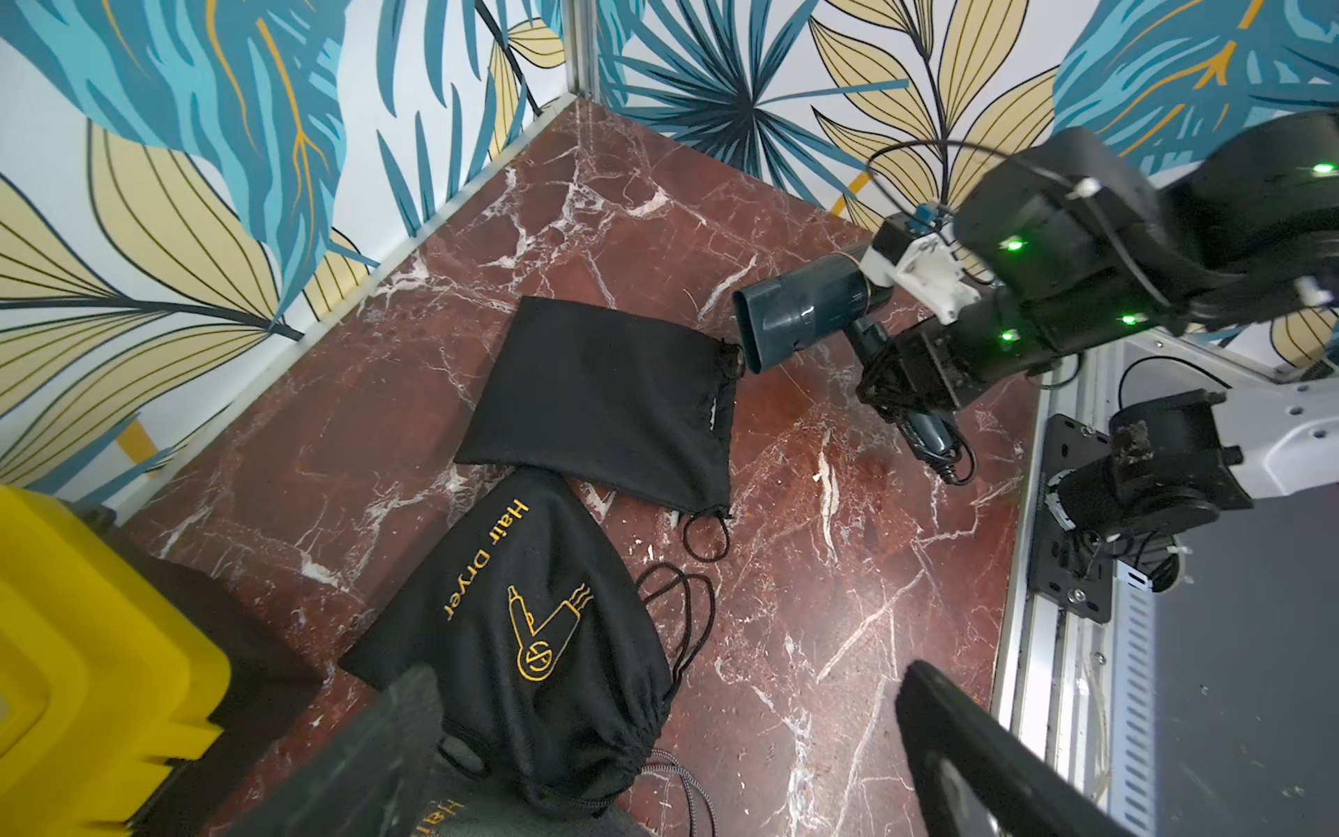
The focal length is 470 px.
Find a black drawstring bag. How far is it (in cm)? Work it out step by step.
Position in the image: (607, 402)
Endpoints: (496, 363), (728, 456)
Span in the image = sqrt((728 - 496)^2 + (456 - 363)^2) = 250 px
Real span: about 23.9 cm
Distance from the camera = focal length * real span / span in the image = 470 * 23.9 / 250 = 44.9 cm
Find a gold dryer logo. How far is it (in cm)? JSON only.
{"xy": [541, 643], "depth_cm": 33.3}
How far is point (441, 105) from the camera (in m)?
0.539
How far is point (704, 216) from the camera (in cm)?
61.3
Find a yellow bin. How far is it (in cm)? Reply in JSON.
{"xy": [114, 675], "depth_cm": 21.1}
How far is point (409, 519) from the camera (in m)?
0.415
